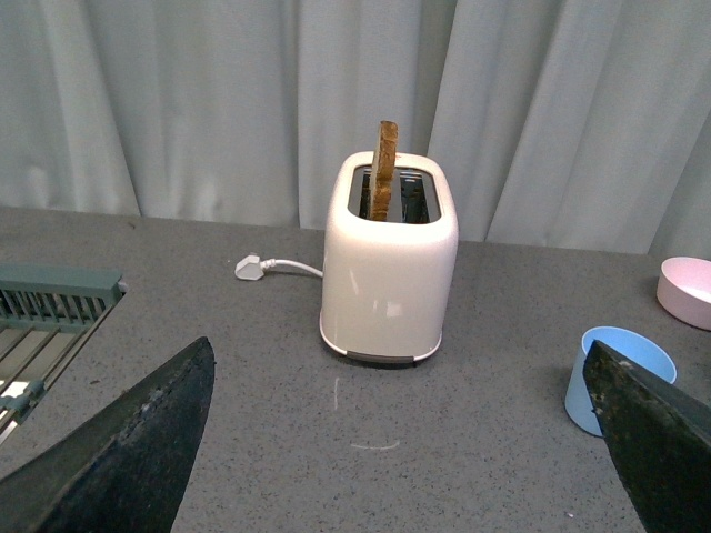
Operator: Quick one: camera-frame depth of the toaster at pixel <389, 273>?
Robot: 40.7 centimeters
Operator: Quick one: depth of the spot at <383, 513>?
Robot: 35.0 centimeters
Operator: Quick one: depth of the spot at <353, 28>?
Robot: 56.7 centimeters
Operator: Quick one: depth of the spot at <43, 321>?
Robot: 59.9 centimeters
